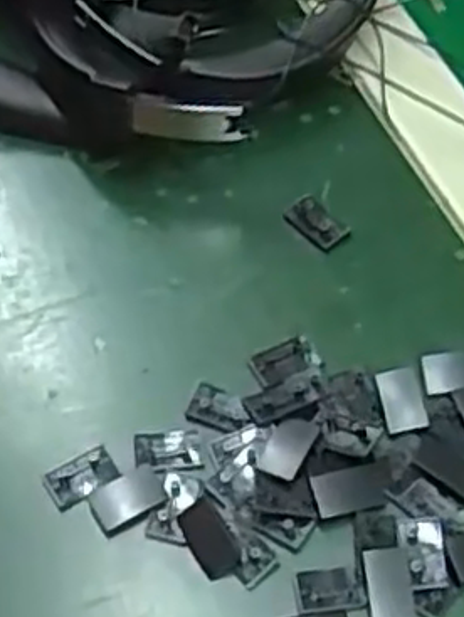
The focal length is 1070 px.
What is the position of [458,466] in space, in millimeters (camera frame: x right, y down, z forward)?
(81, 57, 382)

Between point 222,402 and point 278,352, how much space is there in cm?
3.1

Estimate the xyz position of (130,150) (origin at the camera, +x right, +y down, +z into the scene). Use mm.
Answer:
(-44, -67, 466)

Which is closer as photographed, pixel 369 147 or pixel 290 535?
pixel 290 535

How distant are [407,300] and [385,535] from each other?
0.099 metres

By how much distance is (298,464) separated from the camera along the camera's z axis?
0.378 meters

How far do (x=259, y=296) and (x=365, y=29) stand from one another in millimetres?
152

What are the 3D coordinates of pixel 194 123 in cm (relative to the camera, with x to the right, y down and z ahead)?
(-1.5, -7.2, 43.2)

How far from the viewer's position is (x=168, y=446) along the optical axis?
38.8cm

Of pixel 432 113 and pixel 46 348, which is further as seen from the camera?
pixel 432 113

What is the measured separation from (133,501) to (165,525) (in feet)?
0.046

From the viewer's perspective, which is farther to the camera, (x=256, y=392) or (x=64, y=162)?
(x=64, y=162)

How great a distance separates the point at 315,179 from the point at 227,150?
4.1 cm

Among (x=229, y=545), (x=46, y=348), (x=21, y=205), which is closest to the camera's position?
(x=229, y=545)

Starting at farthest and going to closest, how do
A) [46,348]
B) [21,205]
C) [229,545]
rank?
[21,205], [46,348], [229,545]

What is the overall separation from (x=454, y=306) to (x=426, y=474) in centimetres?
7.5

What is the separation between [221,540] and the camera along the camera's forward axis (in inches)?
14.46

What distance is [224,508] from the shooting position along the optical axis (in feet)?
1.223

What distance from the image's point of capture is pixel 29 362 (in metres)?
0.412

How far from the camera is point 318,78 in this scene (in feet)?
1.626

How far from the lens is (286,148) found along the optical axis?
476 mm

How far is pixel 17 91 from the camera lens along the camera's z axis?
1.519ft

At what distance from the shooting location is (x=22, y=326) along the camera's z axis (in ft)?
1.384
